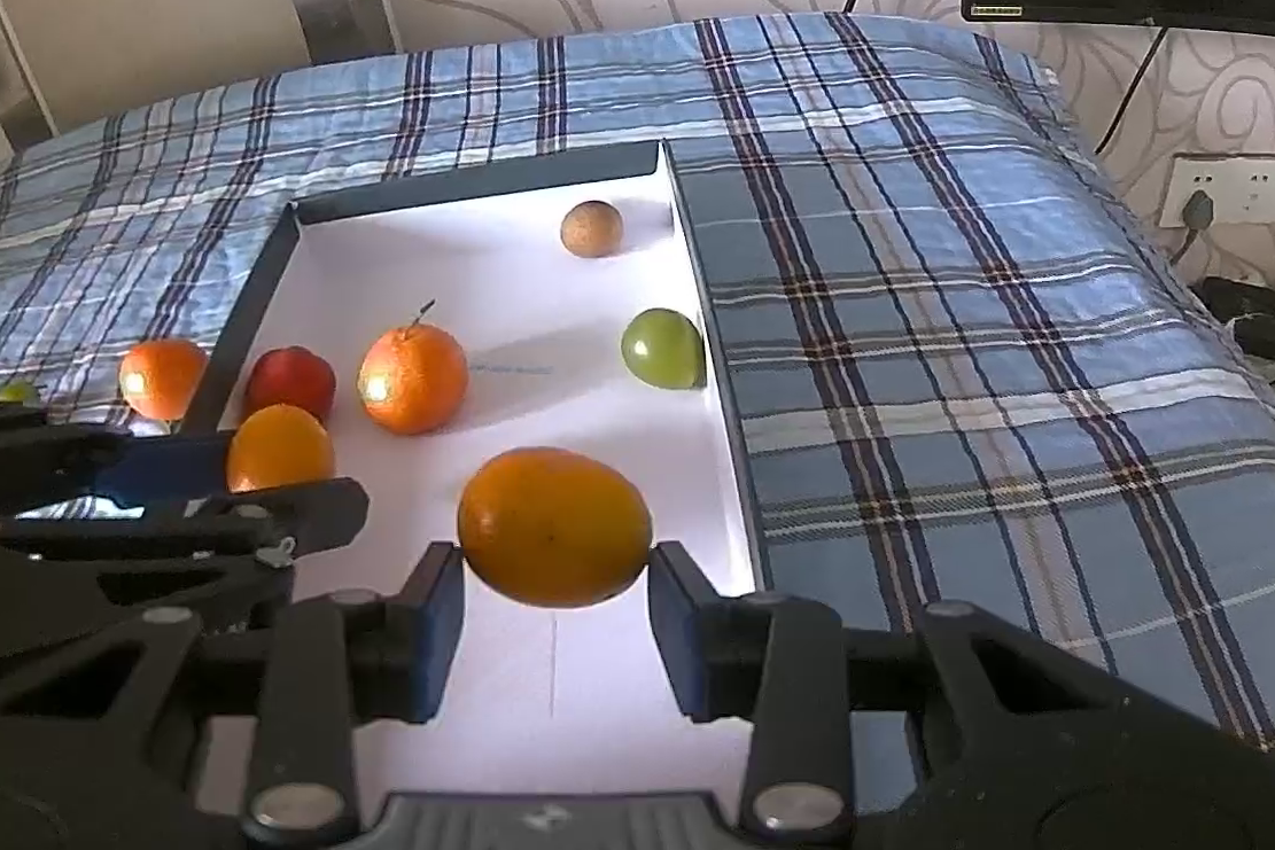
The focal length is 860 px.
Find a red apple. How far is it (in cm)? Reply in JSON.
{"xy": [285, 375], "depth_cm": 29.1}
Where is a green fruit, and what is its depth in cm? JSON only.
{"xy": [661, 349], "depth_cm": 28.1}
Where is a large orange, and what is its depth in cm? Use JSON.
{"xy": [552, 525], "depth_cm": 14.2}
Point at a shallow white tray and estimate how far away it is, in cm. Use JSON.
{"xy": [559, 701], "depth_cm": 21.1}
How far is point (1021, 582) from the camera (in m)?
0.209
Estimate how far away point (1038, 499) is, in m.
0.228
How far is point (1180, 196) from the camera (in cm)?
69.8
